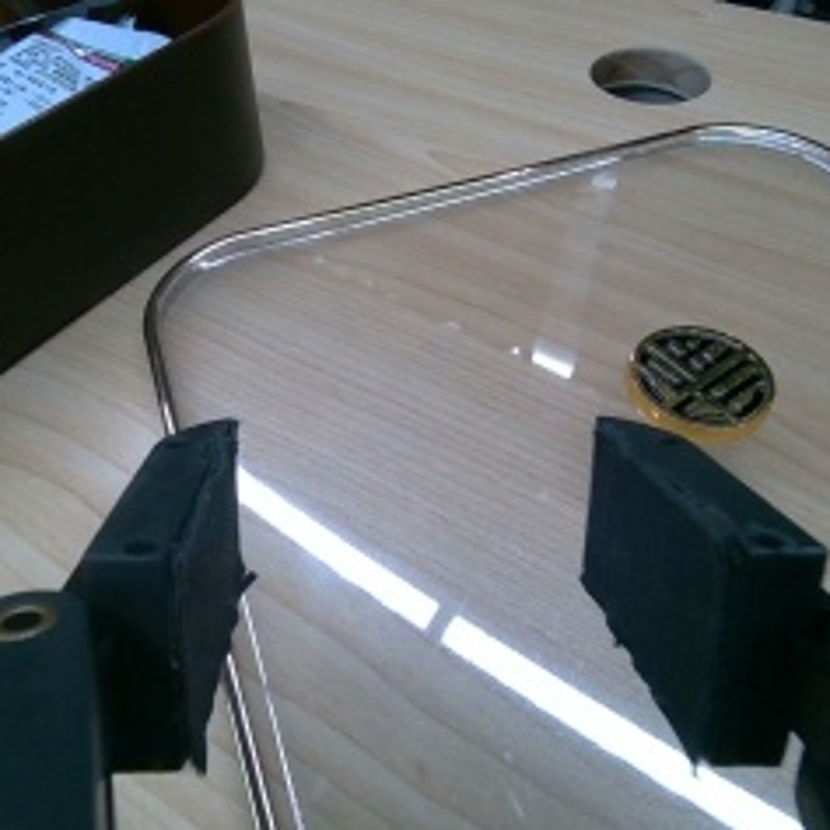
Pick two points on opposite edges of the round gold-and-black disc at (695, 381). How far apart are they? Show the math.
True size ≈ 3.2 cm
Edges: (632, 358), (770, 408)
Size in pixels = √((770 − 632)² + (408 − 358)²) = 147 px
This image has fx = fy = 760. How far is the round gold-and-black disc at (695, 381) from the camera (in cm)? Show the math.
Distance = focal length × true size ÷ size in pixels = 760 × 3.2 ÷ 147 = 16.5 cm
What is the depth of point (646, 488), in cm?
8.4
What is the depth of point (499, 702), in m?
0.162
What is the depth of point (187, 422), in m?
0.216
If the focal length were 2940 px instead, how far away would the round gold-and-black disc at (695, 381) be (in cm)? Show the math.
Distance = focal length × true size ÷ size in pixels = 2940 × 3.2 ÷ 147 = 64.0 cm
